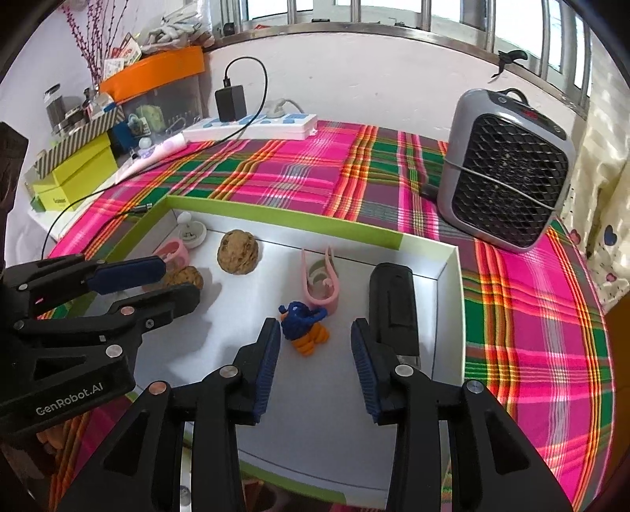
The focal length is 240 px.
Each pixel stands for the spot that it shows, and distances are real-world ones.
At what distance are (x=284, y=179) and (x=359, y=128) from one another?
0.223 metres

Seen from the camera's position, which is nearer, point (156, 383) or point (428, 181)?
point (156, 383)

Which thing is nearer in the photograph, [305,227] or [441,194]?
[305,227]

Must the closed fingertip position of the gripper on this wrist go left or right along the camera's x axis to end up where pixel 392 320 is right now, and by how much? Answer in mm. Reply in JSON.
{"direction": "right", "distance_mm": 40}

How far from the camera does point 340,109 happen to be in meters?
0.447

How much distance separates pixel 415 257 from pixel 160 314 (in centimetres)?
15.4

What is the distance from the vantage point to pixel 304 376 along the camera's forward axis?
4.84 inches

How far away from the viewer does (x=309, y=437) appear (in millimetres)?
101

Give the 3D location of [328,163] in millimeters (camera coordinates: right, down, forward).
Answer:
(18, -122, 277)

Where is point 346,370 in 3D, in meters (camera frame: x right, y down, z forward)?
(0.018, 0.059, 0.124)

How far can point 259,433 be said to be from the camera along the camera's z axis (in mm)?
102

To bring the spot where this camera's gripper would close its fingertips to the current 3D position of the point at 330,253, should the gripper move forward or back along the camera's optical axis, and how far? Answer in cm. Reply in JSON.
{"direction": "forward", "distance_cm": 3.2}

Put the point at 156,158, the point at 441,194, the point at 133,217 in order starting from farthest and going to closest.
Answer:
the point at 156,158, the point at 133,217, the point at 441,194

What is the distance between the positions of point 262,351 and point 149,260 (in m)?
0.108

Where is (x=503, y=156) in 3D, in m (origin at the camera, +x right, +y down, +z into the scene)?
(0.142, -0.080, 0.127)

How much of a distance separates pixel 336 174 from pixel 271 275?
15.1 centimetres

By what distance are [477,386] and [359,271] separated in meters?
0.113

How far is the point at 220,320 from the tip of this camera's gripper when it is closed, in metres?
0.064

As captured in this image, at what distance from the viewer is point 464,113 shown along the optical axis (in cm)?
13.0

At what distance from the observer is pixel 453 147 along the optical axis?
0.156 meters

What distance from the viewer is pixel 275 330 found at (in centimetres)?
10.8

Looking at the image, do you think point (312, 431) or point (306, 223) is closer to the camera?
point (312, 431)

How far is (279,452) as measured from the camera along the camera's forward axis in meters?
0.095

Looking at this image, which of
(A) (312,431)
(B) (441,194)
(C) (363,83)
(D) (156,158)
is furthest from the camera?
(C) (363,83)

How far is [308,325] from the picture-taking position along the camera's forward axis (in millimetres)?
126

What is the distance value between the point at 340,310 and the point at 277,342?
0.181ft

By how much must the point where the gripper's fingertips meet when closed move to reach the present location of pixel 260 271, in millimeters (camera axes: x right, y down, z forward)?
(-39, -32, 41)
